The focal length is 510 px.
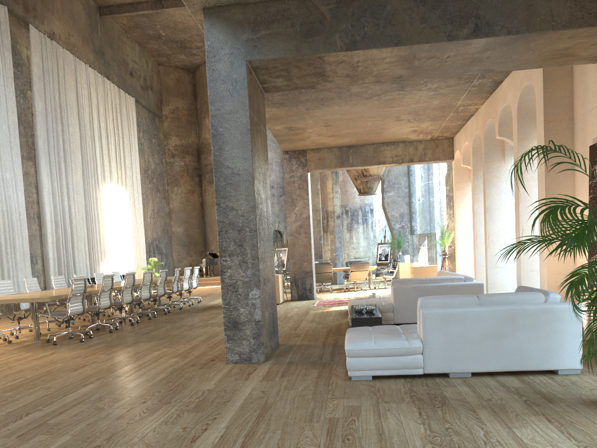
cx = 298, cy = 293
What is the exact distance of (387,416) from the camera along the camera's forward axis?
11.8 ft

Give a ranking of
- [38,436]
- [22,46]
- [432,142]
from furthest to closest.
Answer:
[22,46], [432,142], [38,436]

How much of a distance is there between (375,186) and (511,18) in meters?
16.9

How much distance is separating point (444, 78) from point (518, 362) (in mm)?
5478

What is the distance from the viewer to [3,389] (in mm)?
5101

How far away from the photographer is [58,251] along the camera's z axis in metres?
16.6

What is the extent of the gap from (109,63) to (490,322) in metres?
21.6

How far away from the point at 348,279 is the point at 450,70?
9.55 m

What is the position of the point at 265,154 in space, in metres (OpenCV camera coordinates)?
(-0.41, -1.74, 6.43)

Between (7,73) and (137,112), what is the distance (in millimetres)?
9673

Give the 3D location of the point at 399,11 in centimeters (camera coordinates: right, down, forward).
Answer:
(103, -289, 527)

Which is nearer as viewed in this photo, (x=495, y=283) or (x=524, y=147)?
(x=524, y=147)

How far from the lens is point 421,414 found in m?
3.61

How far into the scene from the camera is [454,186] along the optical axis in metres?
12.8

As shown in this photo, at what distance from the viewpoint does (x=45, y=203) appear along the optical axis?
52.5 feet

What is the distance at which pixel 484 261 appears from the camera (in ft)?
36.1

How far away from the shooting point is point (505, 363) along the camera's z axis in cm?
450

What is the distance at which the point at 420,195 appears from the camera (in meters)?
56.2

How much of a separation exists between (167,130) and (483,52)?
79.5ft

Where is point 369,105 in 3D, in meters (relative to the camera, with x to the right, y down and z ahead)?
(1.32, -3.46, 9.47)

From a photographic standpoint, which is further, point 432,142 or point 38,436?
point 432,142

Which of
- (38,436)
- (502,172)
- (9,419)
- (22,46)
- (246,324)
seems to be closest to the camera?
(38,436)

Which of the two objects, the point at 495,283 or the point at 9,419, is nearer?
the point at 9,419
